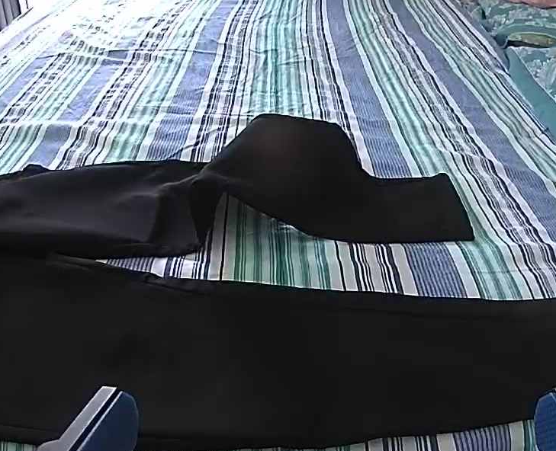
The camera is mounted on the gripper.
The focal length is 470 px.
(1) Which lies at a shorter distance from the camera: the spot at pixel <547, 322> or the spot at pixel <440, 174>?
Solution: the spot at pixel <547, 322>
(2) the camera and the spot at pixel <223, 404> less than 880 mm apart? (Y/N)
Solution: Y
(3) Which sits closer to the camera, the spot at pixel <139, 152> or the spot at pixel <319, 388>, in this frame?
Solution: the spot at pixel <319, 388>
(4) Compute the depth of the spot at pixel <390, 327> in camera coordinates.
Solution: 418 mm
